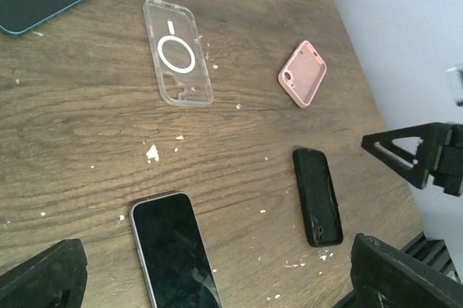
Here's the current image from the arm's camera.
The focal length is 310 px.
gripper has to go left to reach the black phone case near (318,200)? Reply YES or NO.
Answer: NO
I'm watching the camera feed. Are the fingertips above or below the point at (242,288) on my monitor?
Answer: above
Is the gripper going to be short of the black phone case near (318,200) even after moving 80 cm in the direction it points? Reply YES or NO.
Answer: NO
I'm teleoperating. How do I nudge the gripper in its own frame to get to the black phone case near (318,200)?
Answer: 15.8 cm to the right, 20.8 cm down, 32.5 cm forward
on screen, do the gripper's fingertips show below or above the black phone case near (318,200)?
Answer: below
